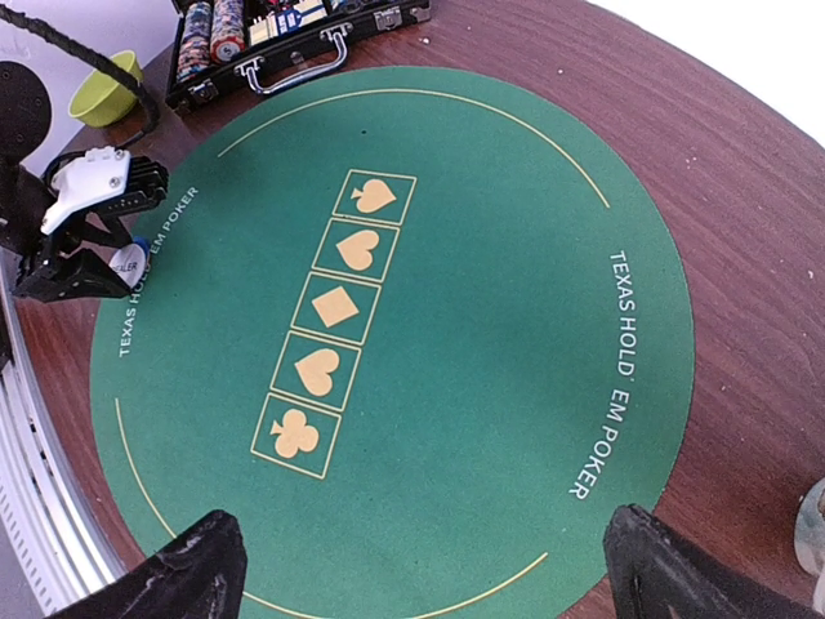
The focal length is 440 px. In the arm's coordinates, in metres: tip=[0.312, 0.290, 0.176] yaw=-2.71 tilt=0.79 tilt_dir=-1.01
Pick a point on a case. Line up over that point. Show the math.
Case: pixel (344, 22)
Going straight down, the gripper lands at: (462, 497)
Gap right in the picture ~ -0.087 m
Gap up in the picture ~ 0.418 m
Picture right, in the arm's axes = (cos(yaw), sin(yaw)) = (cos(-2.71), sin(-2.71)) = (-0.908, -0.418)
Picture up, in the arm's axes = (-sin(yaw), cos(yaw)) = (0.418, -0.908)
Move = gap right * picture right + gap up * picture up = -0.087 * (-0.908, -0.418) + 0.418 * (0.418, -0.908) = (0.254, -0.343) m
New position = tip + move = (0.312, 0.290) + (0.254, -0.343) = (0.566, -0.053) m
Length of the move = sqrt(0.254**2 + (-0.343)**2) = 0.427 m
Already lined up (within 0.02 m)? 0.427 >= 0.02, so no
